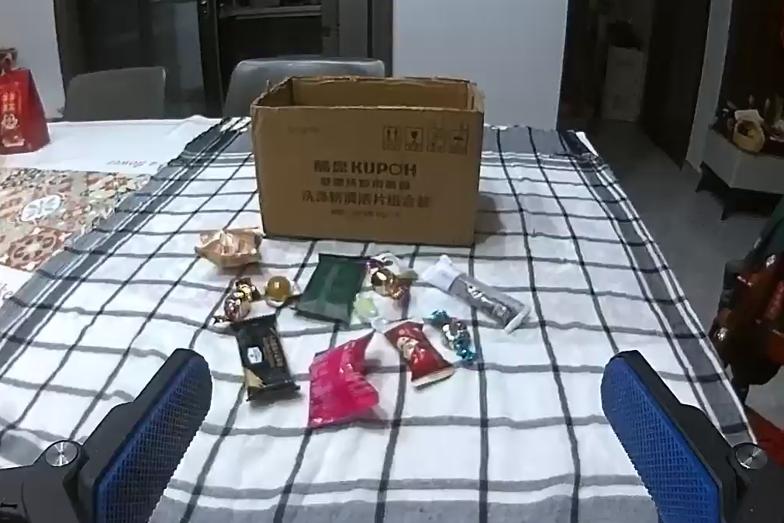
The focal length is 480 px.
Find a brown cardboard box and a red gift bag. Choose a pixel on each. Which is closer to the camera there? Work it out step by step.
Brown cardboard box: at (354, 157), depth ≈ 47.1 cm
Red gift bag: at (18, 115), depth ≈ 79.2 cm
Depths: 47.1 < 79.2
Closer: brown cardboard box
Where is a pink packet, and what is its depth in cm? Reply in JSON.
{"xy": [341, 395], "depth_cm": 30.8}
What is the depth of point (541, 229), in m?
0.55
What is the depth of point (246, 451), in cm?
28.1
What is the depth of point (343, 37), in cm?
179.9
